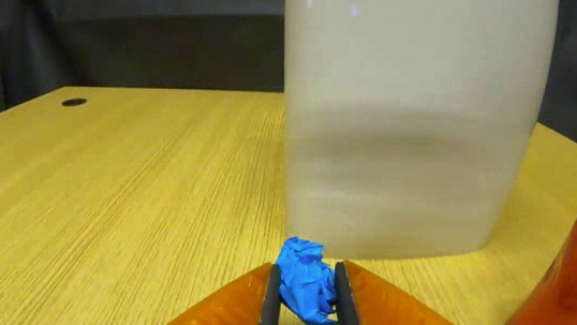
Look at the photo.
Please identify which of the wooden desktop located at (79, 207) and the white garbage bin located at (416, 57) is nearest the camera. white garbage bin
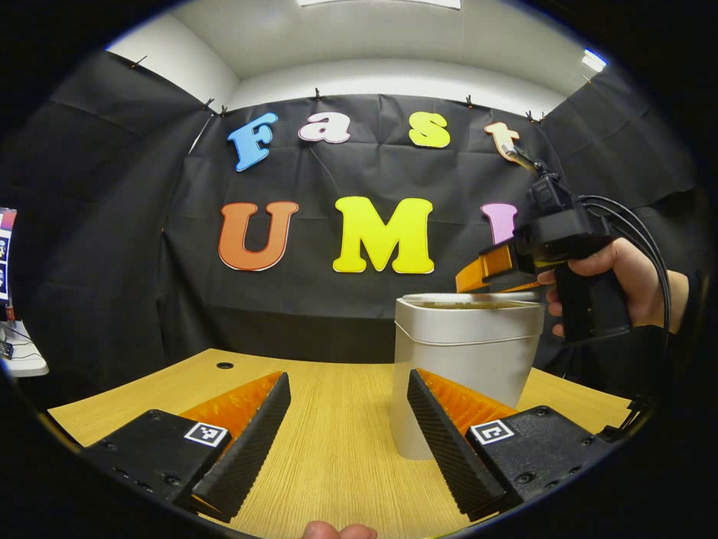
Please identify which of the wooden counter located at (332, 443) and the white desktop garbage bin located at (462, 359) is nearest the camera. white desktop garbage bin
